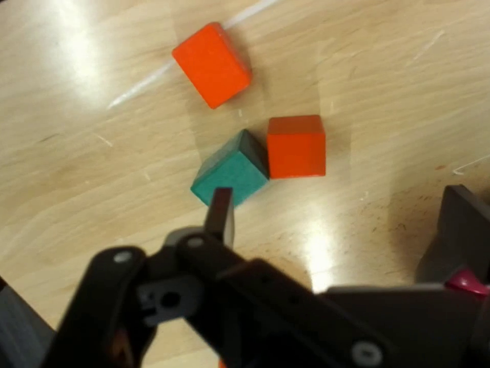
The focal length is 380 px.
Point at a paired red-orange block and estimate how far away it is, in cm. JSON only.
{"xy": [298, 154], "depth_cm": 20.9}
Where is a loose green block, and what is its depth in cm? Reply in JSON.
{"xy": [231, 176], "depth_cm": 20.7}
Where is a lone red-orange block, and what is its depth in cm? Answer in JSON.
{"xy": [212, 67], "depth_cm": 19.9}
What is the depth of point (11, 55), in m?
0.236
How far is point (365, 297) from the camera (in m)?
0.092
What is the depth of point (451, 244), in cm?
15.3
